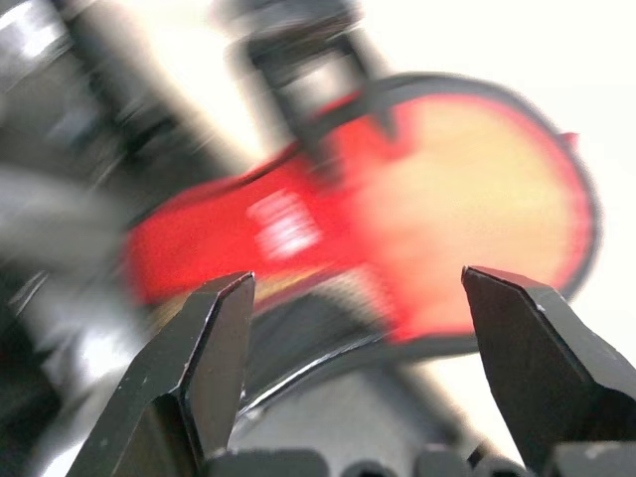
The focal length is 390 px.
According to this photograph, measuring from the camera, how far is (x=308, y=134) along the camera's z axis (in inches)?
9.17

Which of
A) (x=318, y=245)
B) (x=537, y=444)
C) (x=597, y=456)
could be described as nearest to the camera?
(x=597, y=456)

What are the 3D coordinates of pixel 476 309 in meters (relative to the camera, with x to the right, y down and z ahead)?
(0.042, 0.018, 0.101)

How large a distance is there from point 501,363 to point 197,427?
6.6 centimetres

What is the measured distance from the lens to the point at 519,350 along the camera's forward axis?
0.080 m

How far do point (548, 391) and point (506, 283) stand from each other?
23 millimetres

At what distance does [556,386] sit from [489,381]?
26 mm

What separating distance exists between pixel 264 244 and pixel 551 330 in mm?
166

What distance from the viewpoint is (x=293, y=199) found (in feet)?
0.748

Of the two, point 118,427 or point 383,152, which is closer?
point 118,427

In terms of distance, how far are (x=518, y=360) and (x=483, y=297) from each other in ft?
0.065

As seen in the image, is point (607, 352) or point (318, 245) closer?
point (607, 352)

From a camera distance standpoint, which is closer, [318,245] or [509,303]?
[509,303]

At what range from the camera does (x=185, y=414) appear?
0.204ft

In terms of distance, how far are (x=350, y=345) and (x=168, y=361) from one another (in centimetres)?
16.5

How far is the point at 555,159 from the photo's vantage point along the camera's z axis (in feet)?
0.832

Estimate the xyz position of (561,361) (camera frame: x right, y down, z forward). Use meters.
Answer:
(0.043, 0.021, 0.067)

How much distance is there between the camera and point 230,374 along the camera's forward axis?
3.26 inches

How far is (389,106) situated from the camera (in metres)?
0.246

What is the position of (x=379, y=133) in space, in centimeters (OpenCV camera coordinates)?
(4.1, -6.5, 24.2)

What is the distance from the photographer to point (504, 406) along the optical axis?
8.6 cm

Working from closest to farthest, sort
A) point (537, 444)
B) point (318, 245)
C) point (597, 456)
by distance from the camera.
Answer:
point (597, 456) < point (537, 444) < point (318, 245)

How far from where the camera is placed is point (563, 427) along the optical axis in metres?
0.067
